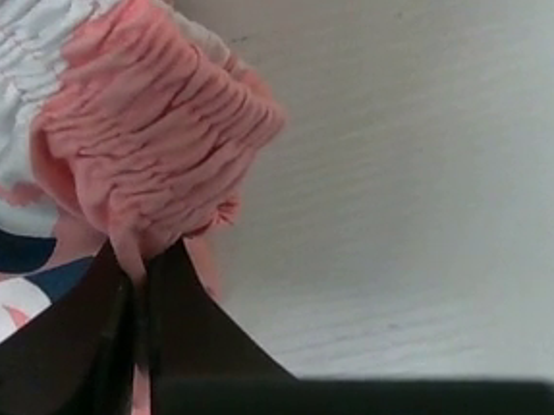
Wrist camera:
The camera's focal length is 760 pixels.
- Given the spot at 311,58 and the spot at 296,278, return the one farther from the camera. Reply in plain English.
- In this photo, of the spot at 311,58 and the spot at 296,278, the more distant one is the spot at 296,278.
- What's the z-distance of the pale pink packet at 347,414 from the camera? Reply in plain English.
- The camera can't see the pale pink packet from here.
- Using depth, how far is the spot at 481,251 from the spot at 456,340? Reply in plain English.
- The distance separating the spot at 481,251 and the spot at 456,340 is roughly 2.8 cm.
